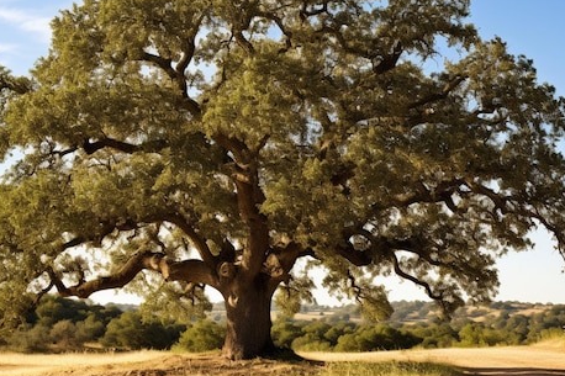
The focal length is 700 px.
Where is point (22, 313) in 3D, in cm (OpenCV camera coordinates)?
(-702, 340, 1885)

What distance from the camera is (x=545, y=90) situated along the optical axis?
62.1 ft

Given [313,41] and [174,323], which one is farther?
[174,323]

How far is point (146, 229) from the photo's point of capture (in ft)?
78.0

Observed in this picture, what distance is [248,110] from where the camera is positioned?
16280mm

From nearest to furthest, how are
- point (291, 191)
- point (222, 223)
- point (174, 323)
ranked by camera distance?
point (291, 191)
point (222, 223)
point (174, 323)

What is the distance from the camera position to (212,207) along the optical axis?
17.9 meters

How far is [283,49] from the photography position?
65.9ft

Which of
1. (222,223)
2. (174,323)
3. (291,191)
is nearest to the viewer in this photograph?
(291,191)

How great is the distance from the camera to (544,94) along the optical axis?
18781 mm

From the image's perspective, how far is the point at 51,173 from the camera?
60.6 feet

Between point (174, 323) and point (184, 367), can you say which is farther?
point (174, 323)

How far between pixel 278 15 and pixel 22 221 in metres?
9.14

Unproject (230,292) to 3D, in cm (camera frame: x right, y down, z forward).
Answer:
(-162, 323, 2167)

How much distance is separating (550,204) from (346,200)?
5.87m

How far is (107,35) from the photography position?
18.7 metres

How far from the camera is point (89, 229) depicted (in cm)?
1835

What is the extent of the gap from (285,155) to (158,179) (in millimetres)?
4251

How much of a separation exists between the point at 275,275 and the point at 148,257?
433 centimetres

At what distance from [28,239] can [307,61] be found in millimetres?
8946

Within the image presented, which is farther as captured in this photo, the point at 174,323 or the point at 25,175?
the point at 174,323

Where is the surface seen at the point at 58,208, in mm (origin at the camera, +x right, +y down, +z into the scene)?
(-5600, 524, 17416)

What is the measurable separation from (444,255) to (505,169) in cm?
437
